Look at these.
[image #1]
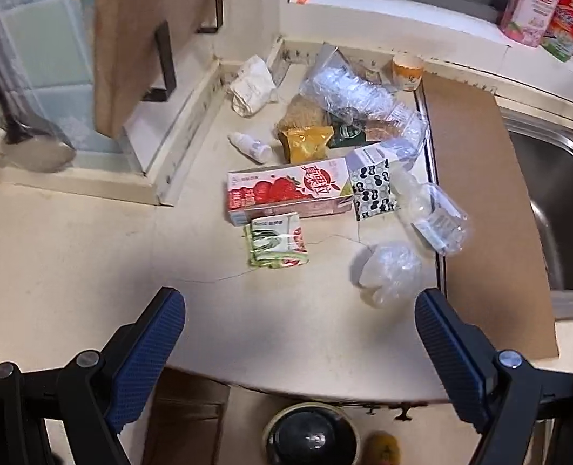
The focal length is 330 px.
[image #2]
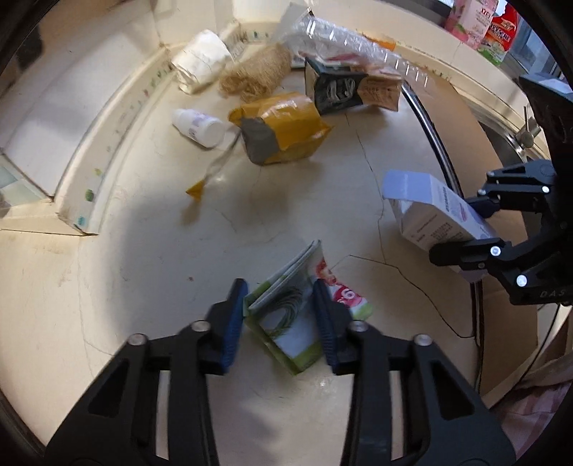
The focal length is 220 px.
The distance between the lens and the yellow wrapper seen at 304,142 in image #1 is 39.8 centimetres.
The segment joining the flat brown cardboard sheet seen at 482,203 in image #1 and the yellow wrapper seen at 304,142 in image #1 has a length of 27.3 centimetres.
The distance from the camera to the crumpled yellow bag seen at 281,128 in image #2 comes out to 12.4 centimetres.
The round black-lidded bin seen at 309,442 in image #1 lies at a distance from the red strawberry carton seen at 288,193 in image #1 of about 83.4 centimetres.
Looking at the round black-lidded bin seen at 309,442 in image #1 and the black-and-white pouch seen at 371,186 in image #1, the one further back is the round black-lidded bin.
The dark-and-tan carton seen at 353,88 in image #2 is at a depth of 16.1 centimetres.
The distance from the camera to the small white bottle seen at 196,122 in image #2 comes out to 15.1 centimetres.
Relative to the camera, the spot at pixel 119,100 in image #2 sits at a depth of 16.3 centimetres.
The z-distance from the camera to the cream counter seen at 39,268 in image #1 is 36.5 centimetres.
